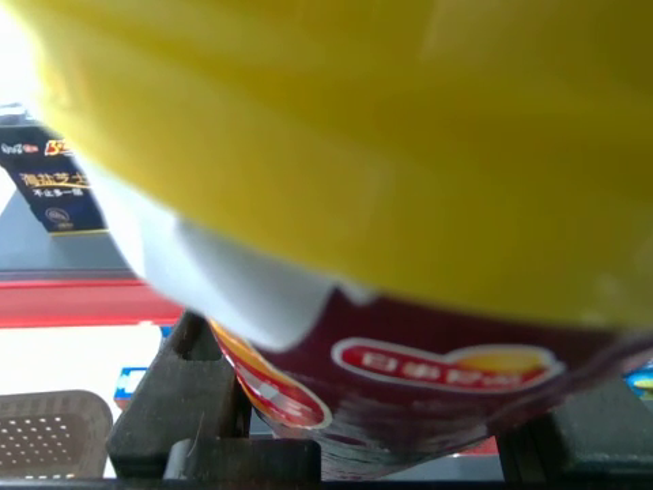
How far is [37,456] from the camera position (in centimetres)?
33.5

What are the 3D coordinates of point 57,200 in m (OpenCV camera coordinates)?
(-0.209, -0.034, 0.344)

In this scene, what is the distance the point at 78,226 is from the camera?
0.36 meters

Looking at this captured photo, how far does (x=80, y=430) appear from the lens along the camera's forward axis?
323 mm

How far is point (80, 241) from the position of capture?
1.193 ft

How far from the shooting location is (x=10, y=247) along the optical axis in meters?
0.36

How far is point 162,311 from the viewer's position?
0.36 m

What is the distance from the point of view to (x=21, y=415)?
0.32 meters

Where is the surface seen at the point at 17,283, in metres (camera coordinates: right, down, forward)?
(-0.240, 0.030, 0.342)

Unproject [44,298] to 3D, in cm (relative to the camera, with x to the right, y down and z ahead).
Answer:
(-22.0, 4.2, 34.4)

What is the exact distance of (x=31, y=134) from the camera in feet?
1.00

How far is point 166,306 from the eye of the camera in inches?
14.17
